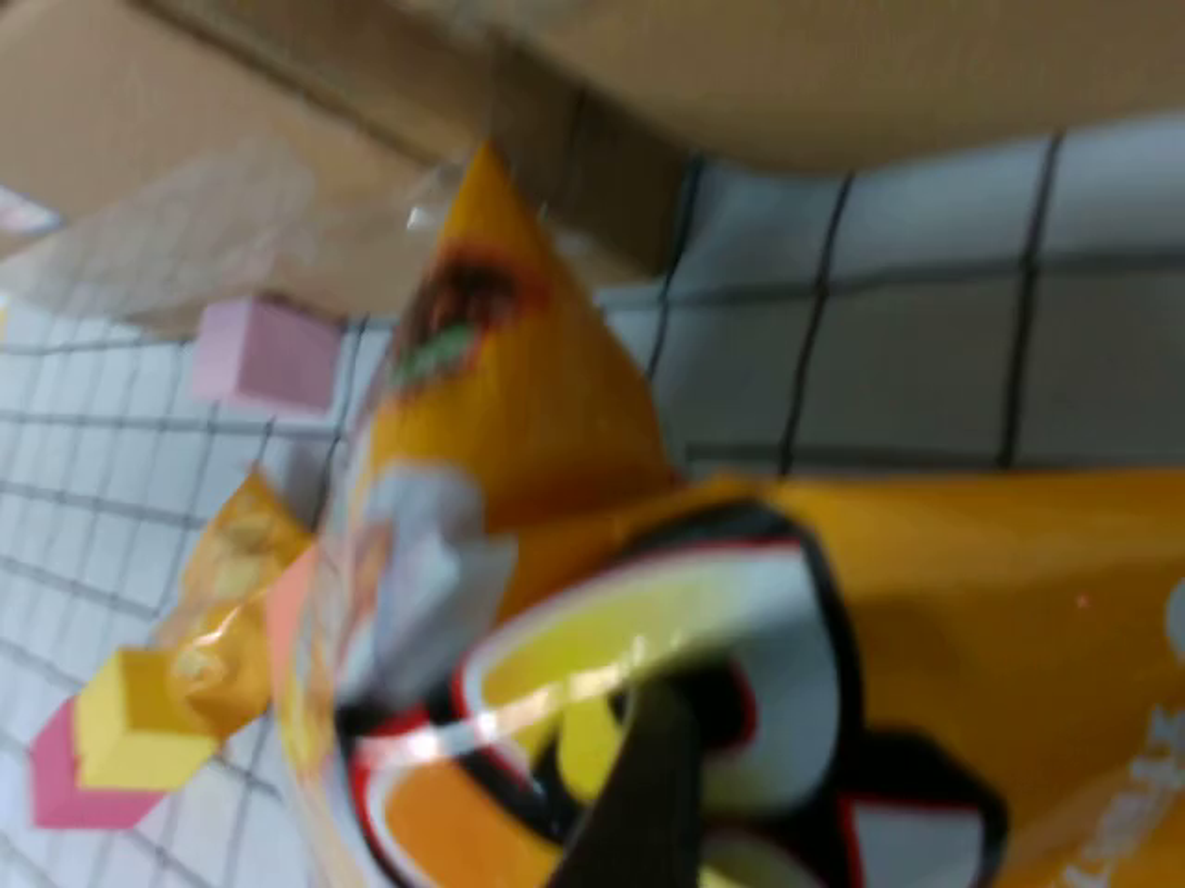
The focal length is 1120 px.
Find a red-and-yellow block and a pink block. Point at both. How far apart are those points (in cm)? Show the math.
Red-and-yellow block: pixel (137, 739), depth ≈ 35.7 cm
Pink block: pixel (63, 805), depth ≈ 37.8 cm
Offset in the image plane ≈ 4.3 cm
Depth offset = 37.8 - 35.7 = 2.1 cm
Straight-line distance = sqrt(offset in the image plane^2 + depth offset^2) = sqrt(4.3^2 + 2.1^2) = 4.8 cm
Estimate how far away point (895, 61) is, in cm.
20.0
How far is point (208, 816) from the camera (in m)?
0.37
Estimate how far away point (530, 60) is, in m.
0.25
